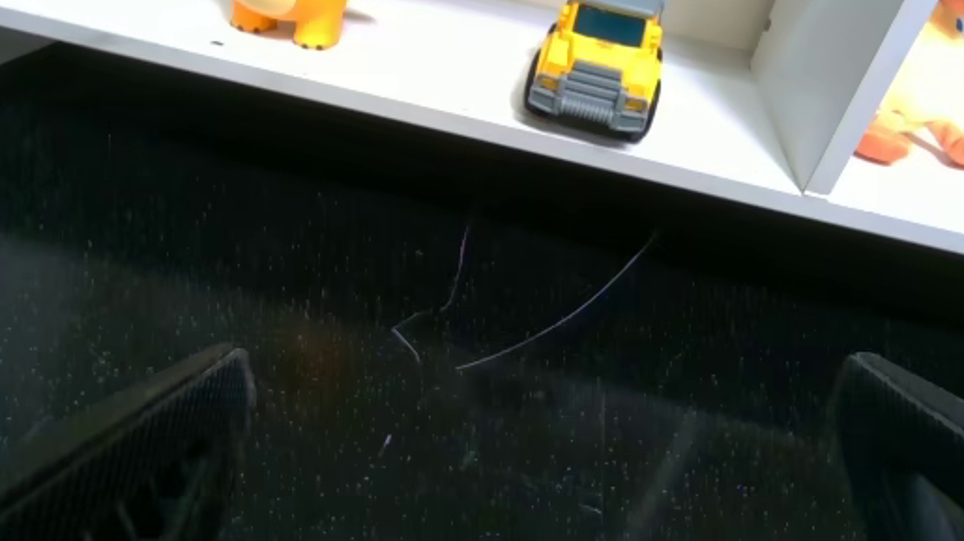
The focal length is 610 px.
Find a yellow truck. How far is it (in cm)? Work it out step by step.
Position in the image: (590, 88)
Endpoints: (552, 28), (661, 57)
Size in pixels = √((661 - 552)² + (57 - 28)²) = 113 px
True size ≈ 5.2 cm
Distance from the camera = focal length · true size / size in pixels = 610 · 5.2 / 113 = 28.1 cm
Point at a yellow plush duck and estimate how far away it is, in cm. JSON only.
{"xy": [927, 88], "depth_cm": 33.3}
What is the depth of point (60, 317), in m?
0.276
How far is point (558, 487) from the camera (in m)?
0.248
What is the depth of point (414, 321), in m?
0.309
